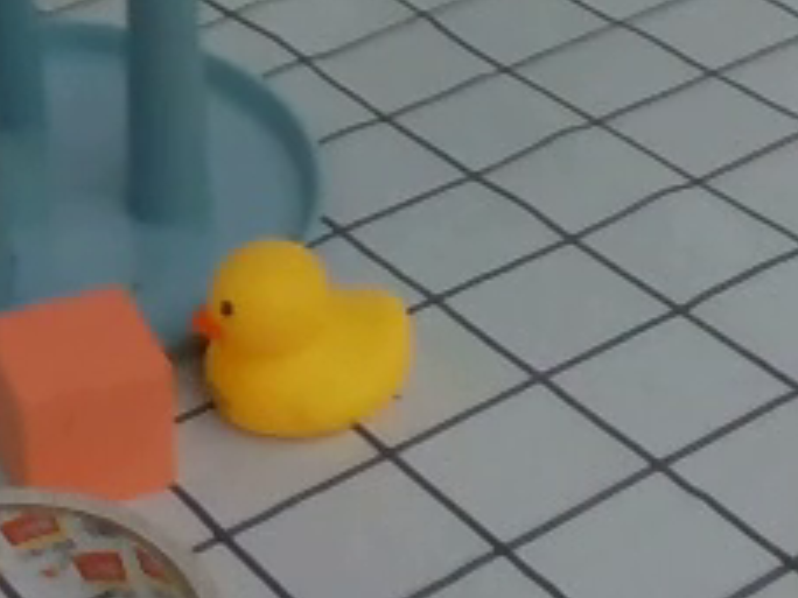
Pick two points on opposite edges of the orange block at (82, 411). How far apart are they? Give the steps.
Actual span ≈ 4.1 cm
Edges: (57, 303), (102, 494)
Apparent span = √((102 − 57)² + (494 − 303)²) = 196 px
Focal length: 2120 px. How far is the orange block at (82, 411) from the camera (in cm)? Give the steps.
Distance = focal length × actual span ÷ apparent span = 2120 × 4.1 ÷ 196 = 44.3 cm
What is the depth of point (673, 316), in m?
0.51
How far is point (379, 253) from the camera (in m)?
0.54
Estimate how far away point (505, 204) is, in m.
0.56
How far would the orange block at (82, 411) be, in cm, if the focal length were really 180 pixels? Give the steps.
Distance = focal length × actual span ÷ apparent span = 180 × 4.1 ÷ 196 = 3.8 cm
